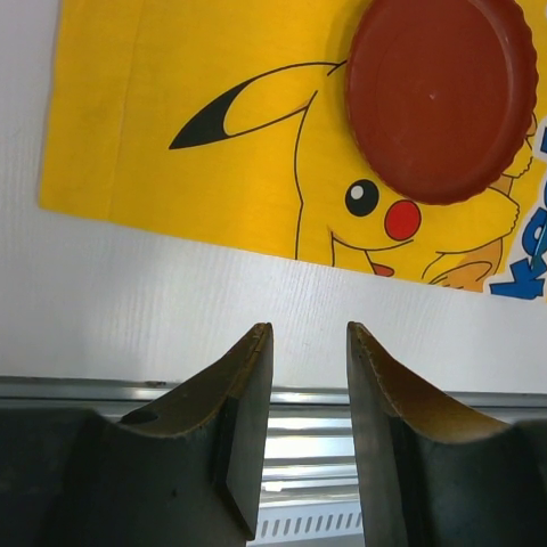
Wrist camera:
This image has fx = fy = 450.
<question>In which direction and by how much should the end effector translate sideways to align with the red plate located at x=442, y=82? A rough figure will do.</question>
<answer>Right by 11 cm.</answer>
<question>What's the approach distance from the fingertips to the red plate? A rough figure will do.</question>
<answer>26 cm.</answer>
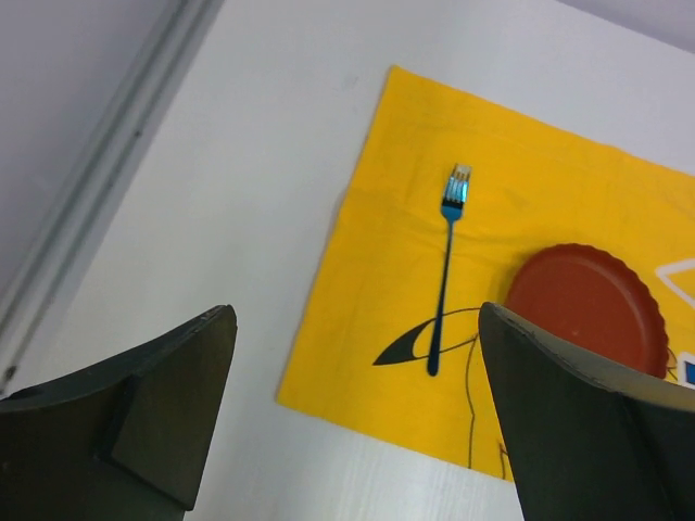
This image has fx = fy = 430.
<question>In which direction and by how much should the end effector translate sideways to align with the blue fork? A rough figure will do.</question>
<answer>Right by 11 cm.</answer>
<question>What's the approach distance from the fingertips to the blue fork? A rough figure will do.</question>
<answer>26 cm.</answer>
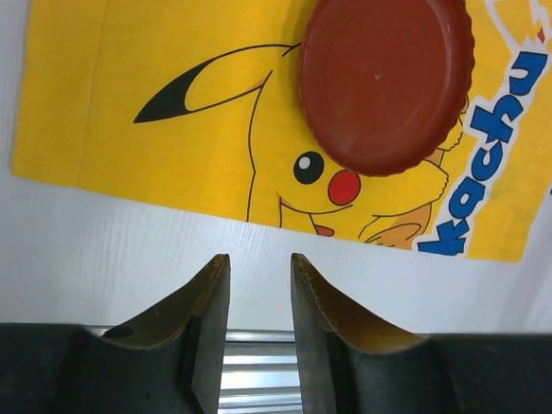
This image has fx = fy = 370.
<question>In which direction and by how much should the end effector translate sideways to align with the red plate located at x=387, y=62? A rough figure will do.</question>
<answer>Right by 11 cm.</answer>
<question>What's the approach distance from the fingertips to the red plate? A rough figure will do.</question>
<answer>23 cm.</answer>
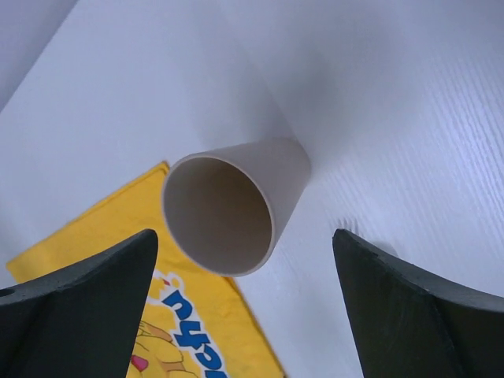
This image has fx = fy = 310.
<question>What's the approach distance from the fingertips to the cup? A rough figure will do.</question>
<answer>9 cm.</answer>
